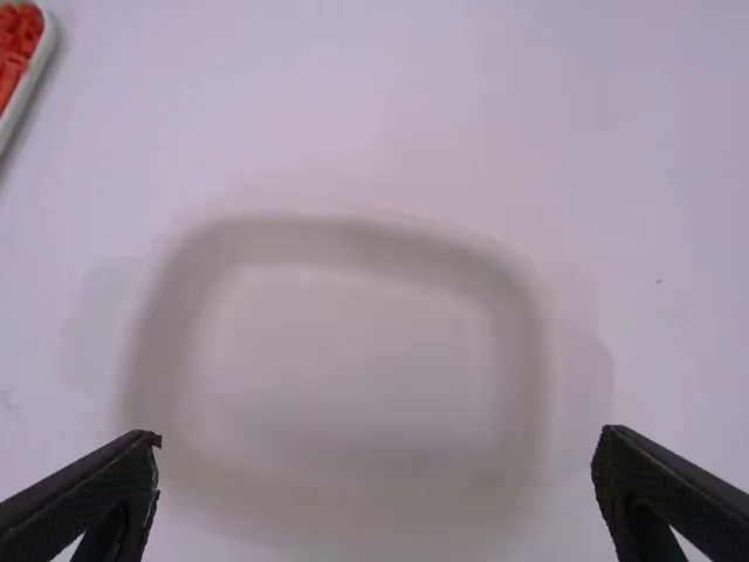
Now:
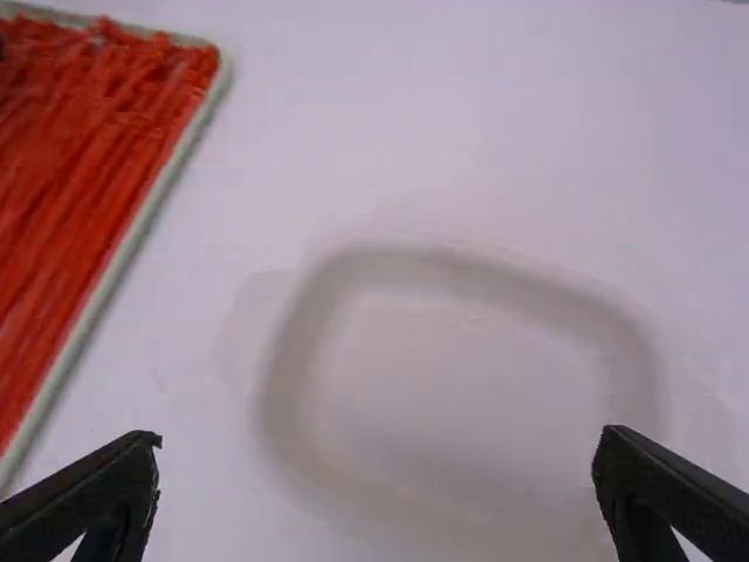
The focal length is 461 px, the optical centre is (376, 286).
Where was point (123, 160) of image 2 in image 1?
out of view
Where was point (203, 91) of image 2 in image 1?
[23, 58]
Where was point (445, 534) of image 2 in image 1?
[345, 510]
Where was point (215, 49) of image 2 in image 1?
[35, 7]
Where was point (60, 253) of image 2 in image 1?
out of view
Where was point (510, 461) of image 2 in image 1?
[406, 425]
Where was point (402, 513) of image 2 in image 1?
[299, 497]
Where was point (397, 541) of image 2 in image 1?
[296, 527]
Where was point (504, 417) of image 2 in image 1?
[397, 381]
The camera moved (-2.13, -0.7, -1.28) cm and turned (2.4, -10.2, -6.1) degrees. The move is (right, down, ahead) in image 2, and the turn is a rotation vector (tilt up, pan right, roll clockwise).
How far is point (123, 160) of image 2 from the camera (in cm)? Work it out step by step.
Same point in image 1: out of view, so can't triangulate
Estimated depth ~ 30.5 cm
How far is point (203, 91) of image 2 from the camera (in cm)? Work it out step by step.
Same point in image 1: (23, 58)
Lens distortion: small
Without the rotation = (23, 58) rotated by (-2.4, 10.2, 6.1) degrees = (165, 76)
Disparity in x = 165 - 203 = -38 px
Pixels from centre = 165 - 376 = -211 px
Depth = (focal length * move right - pixels from centre * move ahead) / disparity = (461 * (-2.13) - (-211) * (-1.28)) / (-38) = (-981.93 - 270.08) / (-38) = -1252.01 / (-38) = 32.9 cm
